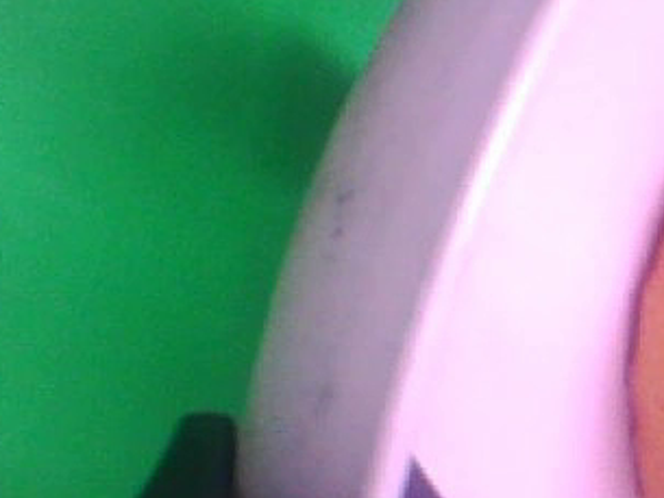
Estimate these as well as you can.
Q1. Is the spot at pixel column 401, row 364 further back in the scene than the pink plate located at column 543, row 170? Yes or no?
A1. no

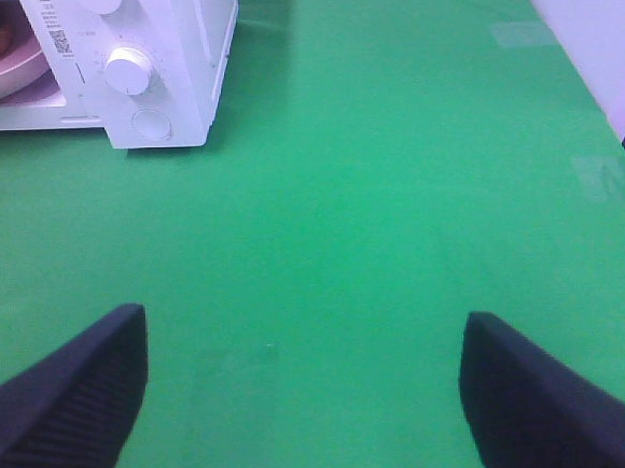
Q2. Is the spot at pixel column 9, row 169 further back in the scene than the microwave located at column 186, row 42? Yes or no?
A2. yes

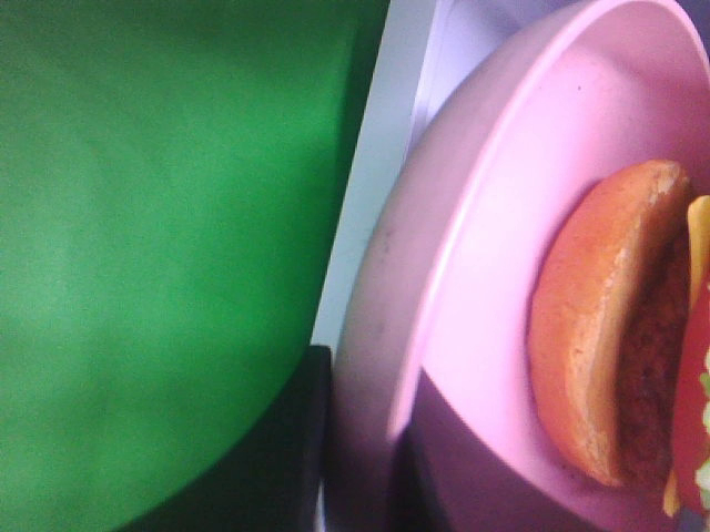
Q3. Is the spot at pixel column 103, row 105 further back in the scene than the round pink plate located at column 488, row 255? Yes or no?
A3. yes

